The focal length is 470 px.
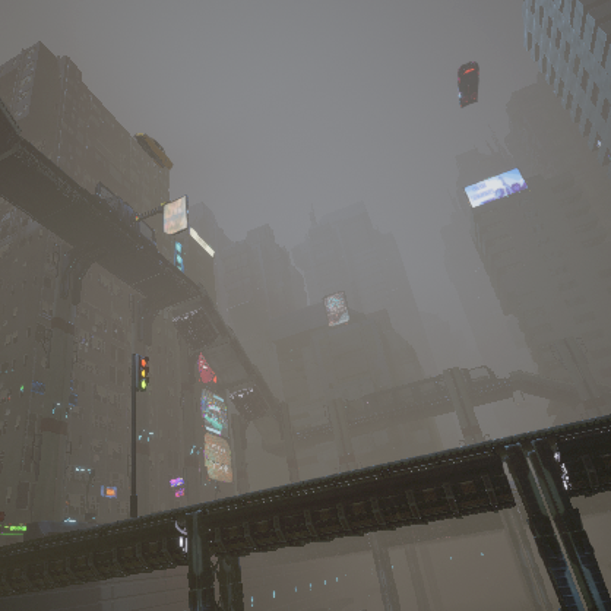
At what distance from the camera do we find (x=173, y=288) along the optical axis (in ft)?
166

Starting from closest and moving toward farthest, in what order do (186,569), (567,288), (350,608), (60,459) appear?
(60,459) → (186,569) → (350,608) → (567,288)

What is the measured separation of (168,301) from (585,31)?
61.5m

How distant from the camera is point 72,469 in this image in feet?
147

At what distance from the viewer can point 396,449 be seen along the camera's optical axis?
248 ft

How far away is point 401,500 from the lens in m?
17.1

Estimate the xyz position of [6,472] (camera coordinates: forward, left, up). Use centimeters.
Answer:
(3663, 2499, -1400)

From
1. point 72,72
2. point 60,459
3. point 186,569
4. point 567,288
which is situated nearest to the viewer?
point 60,459

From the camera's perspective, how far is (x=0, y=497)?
117 feet

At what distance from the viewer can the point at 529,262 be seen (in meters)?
82.2

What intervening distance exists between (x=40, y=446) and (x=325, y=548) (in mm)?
31506

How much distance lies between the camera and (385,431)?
73980 mm

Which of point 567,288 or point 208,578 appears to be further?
point 567,288

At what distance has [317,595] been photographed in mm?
62209

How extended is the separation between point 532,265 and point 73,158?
72.3 m

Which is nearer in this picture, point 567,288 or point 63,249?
point 63,249

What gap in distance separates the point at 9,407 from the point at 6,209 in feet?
86.4

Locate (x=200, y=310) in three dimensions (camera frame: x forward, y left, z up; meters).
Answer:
(54.13, 12.47, -0.75)

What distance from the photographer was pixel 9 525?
35391 millimetres

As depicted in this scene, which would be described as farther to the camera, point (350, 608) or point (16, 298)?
point (350, 608)

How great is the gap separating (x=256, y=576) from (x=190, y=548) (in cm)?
3431

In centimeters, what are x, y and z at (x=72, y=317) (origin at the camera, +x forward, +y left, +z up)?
(4068, 2113, -121)

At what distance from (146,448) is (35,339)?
586 inches
